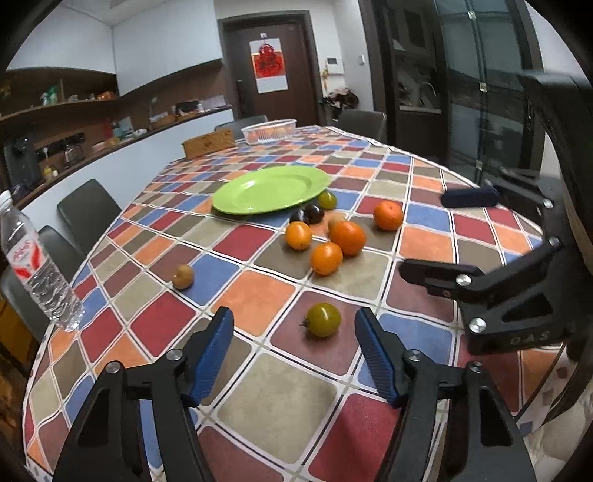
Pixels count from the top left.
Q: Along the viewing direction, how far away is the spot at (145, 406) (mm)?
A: 129 mm
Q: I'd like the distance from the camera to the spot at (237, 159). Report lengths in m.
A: 0.731 m
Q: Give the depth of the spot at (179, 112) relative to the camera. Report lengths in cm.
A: 168.7 cm
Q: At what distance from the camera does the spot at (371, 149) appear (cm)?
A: 62.5 cm
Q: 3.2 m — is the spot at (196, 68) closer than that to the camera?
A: Yes
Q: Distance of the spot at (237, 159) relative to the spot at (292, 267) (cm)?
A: 62.2 cm
